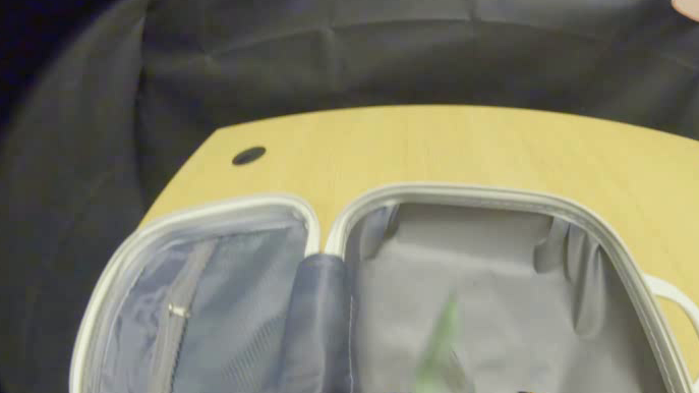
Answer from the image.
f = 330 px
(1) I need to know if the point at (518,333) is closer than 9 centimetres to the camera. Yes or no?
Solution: No.
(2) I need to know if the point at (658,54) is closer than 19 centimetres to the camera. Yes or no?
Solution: No.
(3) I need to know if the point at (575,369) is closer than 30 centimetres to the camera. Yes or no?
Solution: Yes.
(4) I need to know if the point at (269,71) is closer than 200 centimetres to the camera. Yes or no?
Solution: Yes.
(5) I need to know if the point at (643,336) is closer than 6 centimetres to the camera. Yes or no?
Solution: No.
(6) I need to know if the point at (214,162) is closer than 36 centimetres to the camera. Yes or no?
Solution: No.
